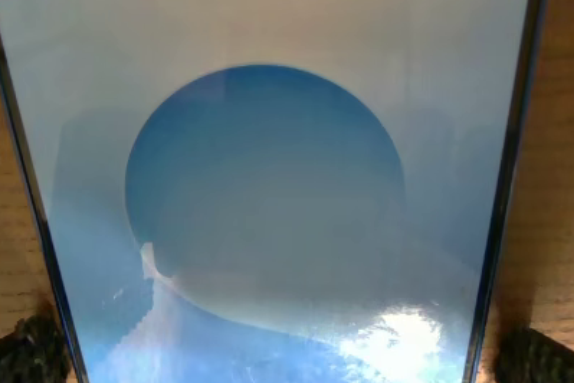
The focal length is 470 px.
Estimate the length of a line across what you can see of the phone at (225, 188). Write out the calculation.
Actual span ≈ 7.5 cm
Endpoints: (28, 188), (509, 188)
Span in the image = 509 - 28 = 481 px
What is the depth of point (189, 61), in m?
0.064
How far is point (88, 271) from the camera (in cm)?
7.9
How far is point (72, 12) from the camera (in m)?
0.062
